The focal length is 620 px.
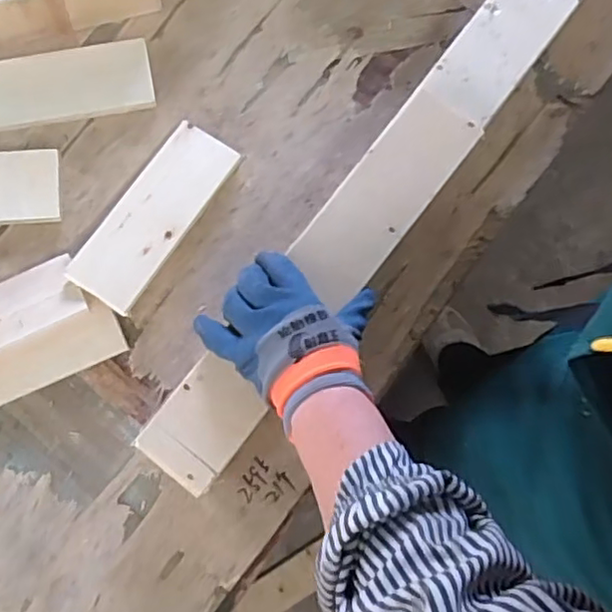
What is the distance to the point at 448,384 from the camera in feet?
3.863

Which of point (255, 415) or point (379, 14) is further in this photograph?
point (379, 14)

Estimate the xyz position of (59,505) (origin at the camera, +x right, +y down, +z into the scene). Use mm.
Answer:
(-228, 184, 545)

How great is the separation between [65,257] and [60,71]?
0.634ft

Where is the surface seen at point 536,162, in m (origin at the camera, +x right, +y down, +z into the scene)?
(0.230, -0.147, 0.666)

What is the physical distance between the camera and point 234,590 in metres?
0.566

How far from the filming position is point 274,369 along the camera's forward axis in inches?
18.77

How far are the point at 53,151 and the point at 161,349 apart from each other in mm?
226

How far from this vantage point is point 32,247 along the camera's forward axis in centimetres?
58.4

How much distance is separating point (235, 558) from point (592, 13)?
662 millimetres

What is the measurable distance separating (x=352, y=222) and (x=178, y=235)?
162 mm

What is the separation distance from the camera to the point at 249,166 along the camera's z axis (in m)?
0.626

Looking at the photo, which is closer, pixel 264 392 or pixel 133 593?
pixel 264 392

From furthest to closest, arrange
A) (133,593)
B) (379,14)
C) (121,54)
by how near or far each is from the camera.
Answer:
1. (379,14)
2. (121,54)
3. (133,593)

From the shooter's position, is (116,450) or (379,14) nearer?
(116,450)

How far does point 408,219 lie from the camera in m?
0.558

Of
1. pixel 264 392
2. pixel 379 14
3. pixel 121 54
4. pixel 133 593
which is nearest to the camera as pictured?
pixel 264 392

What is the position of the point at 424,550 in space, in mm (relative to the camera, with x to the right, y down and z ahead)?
(59, 127, 335)

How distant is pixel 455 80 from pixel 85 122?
36.6 centimetres

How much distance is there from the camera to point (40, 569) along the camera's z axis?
533mm

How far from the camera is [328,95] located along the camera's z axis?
0.650 metres

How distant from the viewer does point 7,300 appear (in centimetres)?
54.8

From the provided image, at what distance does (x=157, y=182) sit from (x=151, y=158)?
0.117 ft
